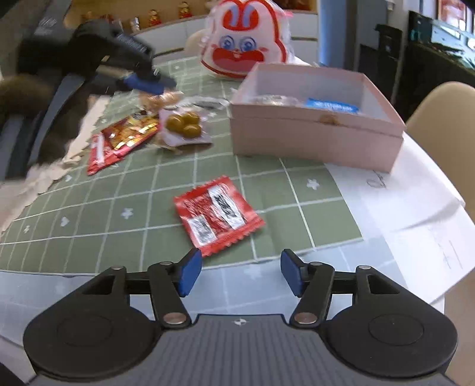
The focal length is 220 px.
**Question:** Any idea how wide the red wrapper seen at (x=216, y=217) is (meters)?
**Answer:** The breadth of the red wrapper seen at (x=216, y=217) is about 0.059 m.

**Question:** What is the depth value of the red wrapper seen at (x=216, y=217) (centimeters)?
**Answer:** The depth of the red wrapper seen at (x=216, y=217) is 19.4 cm.

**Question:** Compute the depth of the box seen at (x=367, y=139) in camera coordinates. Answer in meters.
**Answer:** The box seen at (x=367, y=139) appears at a camera distance of 0.208 m.

